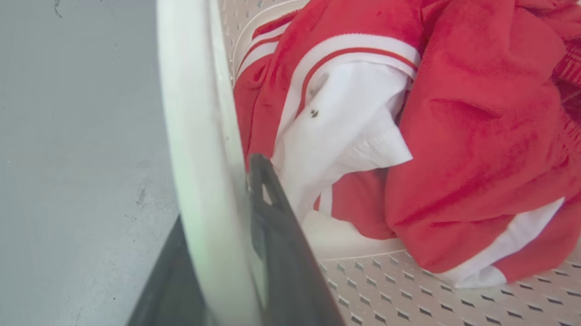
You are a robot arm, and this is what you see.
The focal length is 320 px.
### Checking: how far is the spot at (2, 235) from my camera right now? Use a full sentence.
The z-distance from the camera to the spot at (2, 235) is 0.255 meters.

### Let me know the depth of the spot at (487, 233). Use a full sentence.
Seen from the camera, the spot at (487, 233) lies at a depth of 0.213 meters.

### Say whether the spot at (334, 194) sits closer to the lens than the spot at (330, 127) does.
no

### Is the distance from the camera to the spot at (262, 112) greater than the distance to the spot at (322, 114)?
yes

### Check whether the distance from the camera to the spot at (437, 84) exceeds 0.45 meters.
no

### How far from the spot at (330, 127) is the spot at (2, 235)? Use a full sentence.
In the real scene, the spot at (2, 235) and the spot at (330, 127) are separated by 0.298 meters, point to point.

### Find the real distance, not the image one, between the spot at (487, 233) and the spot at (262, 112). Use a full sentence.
As the crow flies, the spot at (487, 233) to the spot at (262, 112) is 0.158 meters.

